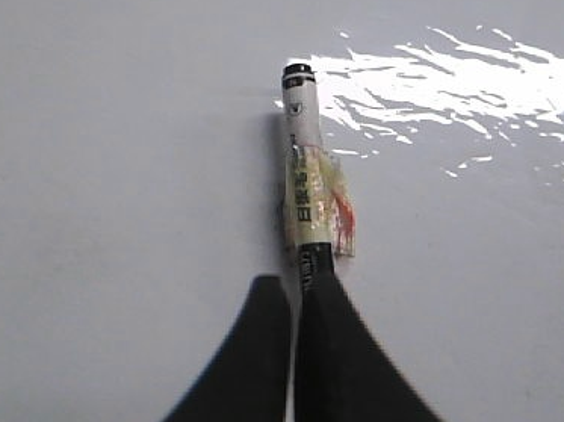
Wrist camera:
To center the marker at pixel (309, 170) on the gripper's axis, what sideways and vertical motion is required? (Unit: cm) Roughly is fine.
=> Right: 1 cm, then down: 6 cm.
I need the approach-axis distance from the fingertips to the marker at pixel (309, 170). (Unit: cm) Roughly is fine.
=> Approx. 18 cm.
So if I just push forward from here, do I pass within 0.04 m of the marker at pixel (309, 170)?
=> No.
